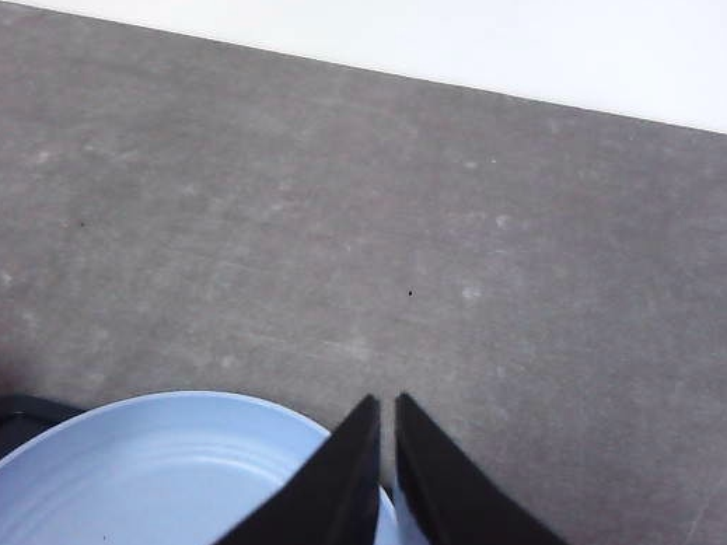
* **point (297, 247) camera distance:** 43.7 centimeters
* **line length point (563, 332) to point (629, 146):** 25.1 centimeters
* **closest to lens, point (563, 332) or point (629, 146):** point (563, 332)
* **point (105, 402) depth (from camera):** 34.3 centimeters
